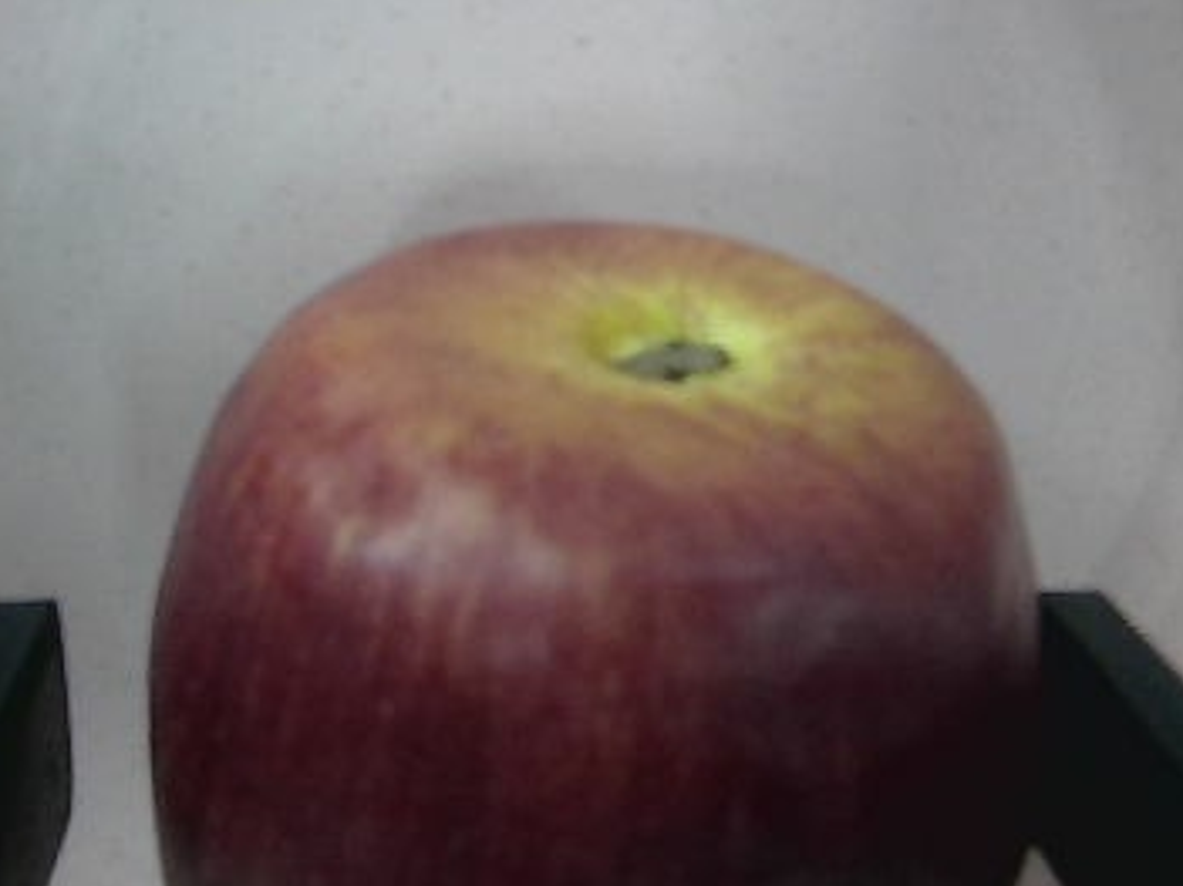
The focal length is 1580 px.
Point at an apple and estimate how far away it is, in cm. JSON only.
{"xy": [591, 672], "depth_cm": 10.3}
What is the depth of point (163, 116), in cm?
16.8
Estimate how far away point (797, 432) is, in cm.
11.5
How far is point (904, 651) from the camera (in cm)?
10.8
